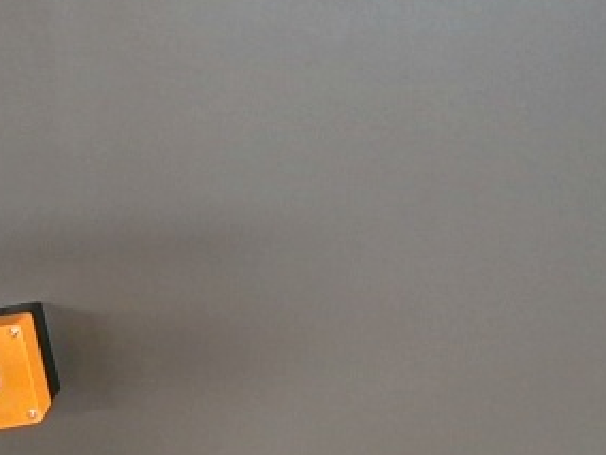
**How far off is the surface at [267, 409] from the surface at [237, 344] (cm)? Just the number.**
6.0

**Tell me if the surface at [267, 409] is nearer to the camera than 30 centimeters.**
no

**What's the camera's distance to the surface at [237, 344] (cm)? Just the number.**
66.7

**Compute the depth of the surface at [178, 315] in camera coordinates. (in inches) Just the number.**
26.0

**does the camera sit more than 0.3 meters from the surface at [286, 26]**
yes

